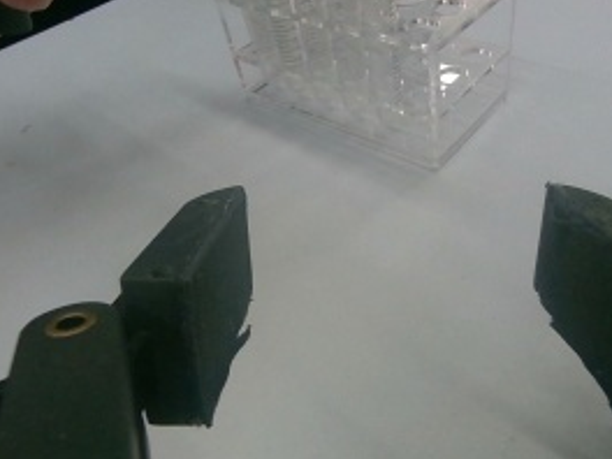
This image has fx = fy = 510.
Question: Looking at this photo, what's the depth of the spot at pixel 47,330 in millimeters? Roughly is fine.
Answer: 70mm.

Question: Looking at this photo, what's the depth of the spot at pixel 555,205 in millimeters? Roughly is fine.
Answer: 90mm.

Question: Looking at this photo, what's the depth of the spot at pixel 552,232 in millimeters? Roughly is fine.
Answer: 90mm.

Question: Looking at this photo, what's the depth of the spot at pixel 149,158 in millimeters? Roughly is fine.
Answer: 322mm.

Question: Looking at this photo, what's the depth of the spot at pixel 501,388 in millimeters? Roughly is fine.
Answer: 179mm.

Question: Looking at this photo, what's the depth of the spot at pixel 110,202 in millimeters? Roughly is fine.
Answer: 299mm.

